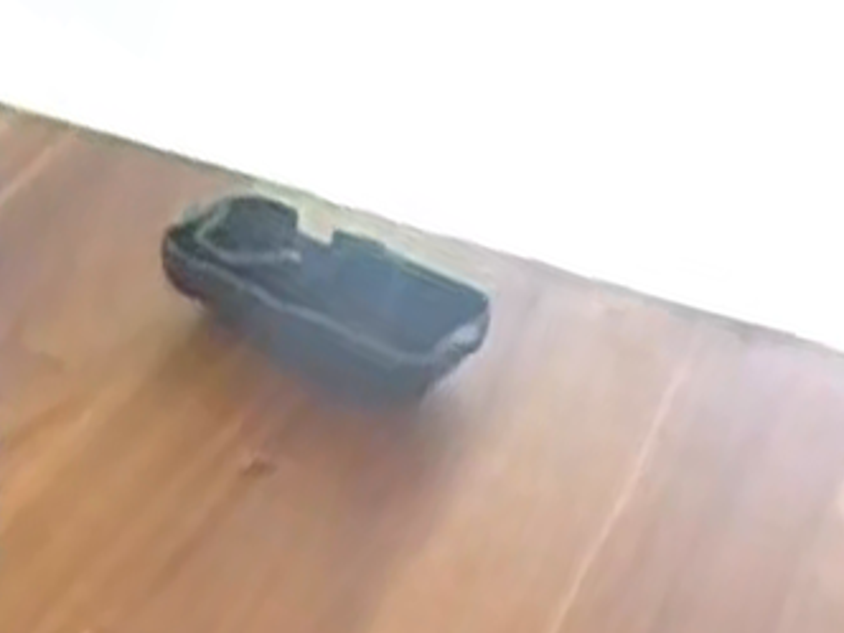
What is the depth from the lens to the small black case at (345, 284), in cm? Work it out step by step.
Edge pixels: (165, 230), (468, 357)
Actual size across the view ≈ 11.1 cm
Size in pixels = √((468 − 165)² + (357 − 230)²) = 329 px
Focal length ≈ 1890 px
Depth = focal length × actual size ÷ size in pixels = 1890 × 11.1 ÷ 329 = 63.8 cm
